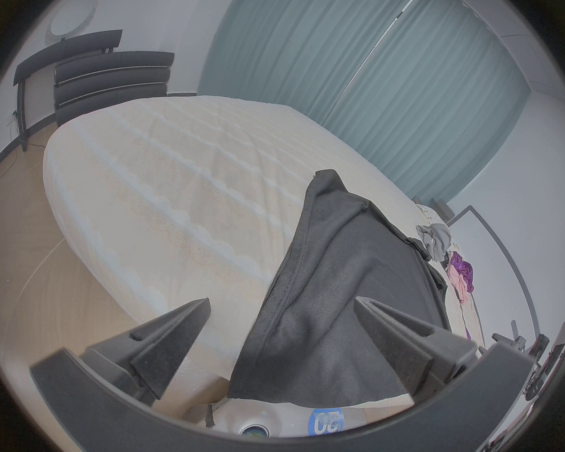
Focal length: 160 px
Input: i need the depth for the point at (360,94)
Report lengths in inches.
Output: 42.4 inches
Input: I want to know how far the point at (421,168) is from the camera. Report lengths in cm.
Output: 123.8 centimetres
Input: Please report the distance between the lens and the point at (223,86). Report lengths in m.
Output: 1.379 metres
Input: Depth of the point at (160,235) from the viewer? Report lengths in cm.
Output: 12.6 centimetres
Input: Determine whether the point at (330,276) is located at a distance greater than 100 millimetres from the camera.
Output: yes
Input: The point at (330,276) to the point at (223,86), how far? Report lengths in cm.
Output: 220.6 centimetres
